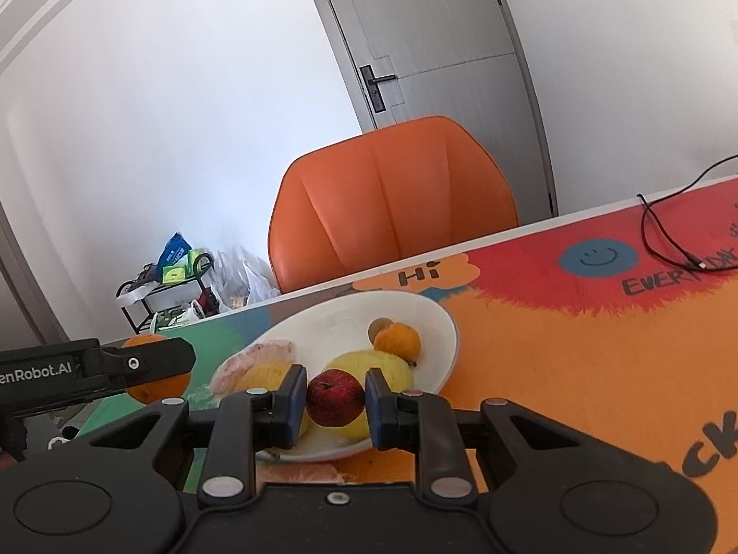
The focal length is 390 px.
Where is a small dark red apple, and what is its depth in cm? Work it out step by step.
Pixel: (335, 397)
Edge pixels: (335, 369), (335, 427)
Apparent size = 427 − 369 = 58 px
True size ≈ 1.9 cm
Distance = focal length × true size ÷ apparent size = 390 × 1.9 ÷ 58 = 12.8 cm
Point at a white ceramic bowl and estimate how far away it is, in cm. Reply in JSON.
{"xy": [447, 345], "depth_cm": 27.5}
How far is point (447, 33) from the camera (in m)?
1.497
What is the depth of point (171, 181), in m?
1.929
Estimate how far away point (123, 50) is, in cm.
161.3
